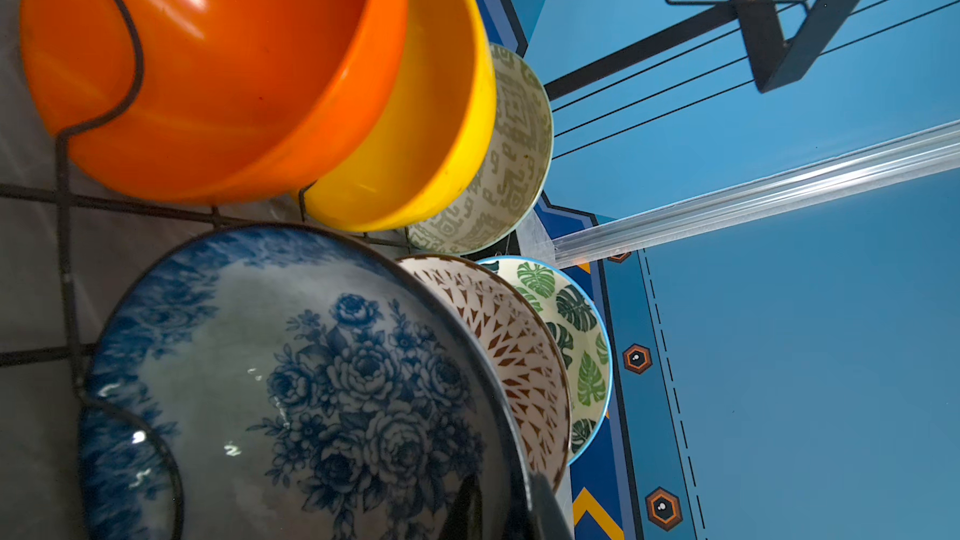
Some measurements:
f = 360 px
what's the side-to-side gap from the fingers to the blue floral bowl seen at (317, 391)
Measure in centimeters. Left 6.2 centimeters
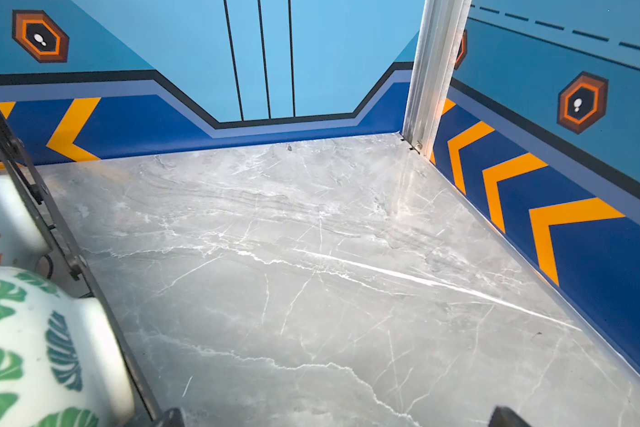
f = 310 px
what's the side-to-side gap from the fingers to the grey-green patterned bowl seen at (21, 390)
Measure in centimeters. Left 9.2 centimeters
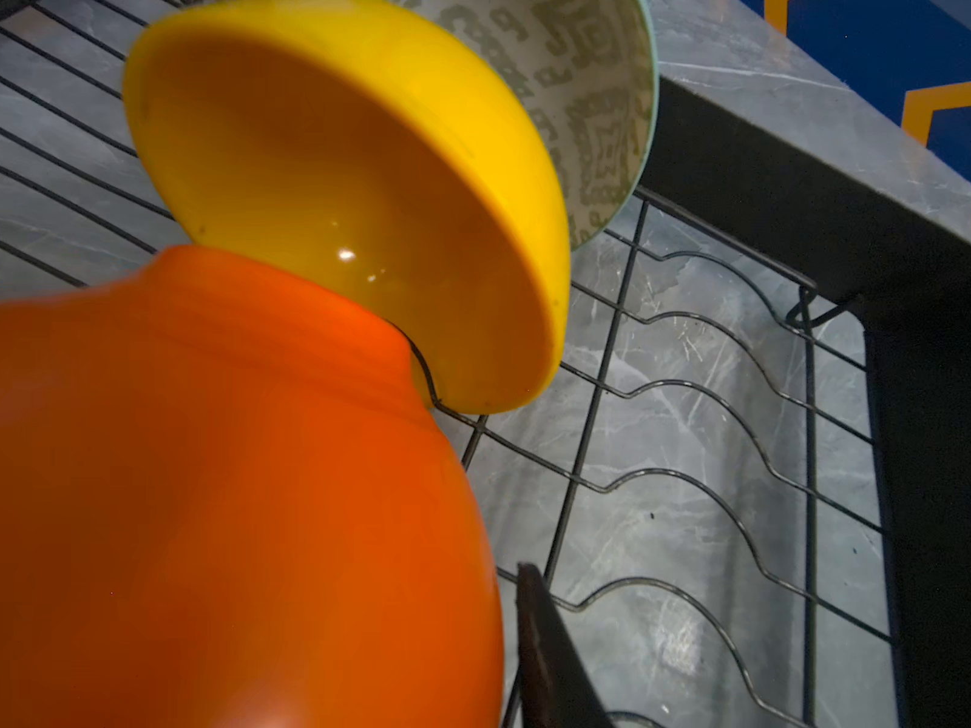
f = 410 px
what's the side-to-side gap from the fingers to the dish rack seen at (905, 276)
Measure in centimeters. Right 19.5 centimeters
